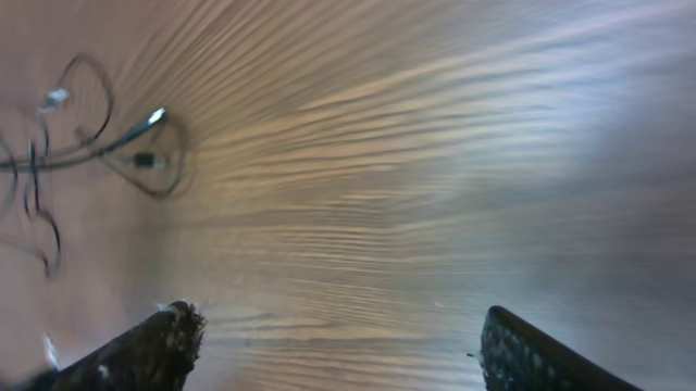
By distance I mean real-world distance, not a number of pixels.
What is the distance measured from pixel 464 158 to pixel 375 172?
2.25 inches

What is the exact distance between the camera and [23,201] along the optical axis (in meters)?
0.766

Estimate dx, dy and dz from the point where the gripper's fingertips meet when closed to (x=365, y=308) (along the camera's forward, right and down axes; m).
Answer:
(0.155, 0.015, 0.047)

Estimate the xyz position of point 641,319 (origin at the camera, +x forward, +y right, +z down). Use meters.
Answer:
(0.157, 0.133, 0.057)

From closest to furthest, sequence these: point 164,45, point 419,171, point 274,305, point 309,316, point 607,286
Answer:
point 607,286, point 419,171, point 309,316, point 274,305, point 164,45

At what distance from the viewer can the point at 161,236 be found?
16.25 inches

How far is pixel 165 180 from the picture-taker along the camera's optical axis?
0.384 m

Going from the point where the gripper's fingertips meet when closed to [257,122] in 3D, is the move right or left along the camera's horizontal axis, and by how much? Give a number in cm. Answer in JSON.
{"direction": "left", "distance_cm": 7.0}

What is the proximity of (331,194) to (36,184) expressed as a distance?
2.427 feet

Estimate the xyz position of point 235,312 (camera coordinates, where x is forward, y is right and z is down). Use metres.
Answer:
(0.349, -0.109, 0.118)

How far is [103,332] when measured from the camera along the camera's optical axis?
600 millimetres

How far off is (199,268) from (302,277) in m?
0.152

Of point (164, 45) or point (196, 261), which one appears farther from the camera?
point (196, 261)

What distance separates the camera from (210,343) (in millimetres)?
388

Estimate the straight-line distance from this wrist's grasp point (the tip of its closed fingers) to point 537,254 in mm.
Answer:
128

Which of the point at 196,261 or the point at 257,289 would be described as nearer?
the point at 257,289

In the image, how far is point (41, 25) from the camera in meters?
0.523

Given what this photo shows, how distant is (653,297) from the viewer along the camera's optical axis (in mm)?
153

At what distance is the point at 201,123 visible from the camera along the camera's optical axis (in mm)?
327

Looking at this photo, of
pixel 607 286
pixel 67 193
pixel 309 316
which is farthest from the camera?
pixel 67 193

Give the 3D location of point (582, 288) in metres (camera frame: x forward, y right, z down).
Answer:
(0.169, 0.114, 0.046)

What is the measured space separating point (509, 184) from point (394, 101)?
0.263 ft

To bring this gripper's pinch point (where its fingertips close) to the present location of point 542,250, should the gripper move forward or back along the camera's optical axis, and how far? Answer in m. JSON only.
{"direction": "forward", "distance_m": 0.082}

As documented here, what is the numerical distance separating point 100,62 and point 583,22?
0.497 m

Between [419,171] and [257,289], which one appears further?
[257,289]

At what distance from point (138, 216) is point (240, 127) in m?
0.240

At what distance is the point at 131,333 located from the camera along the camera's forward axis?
0.240 feet
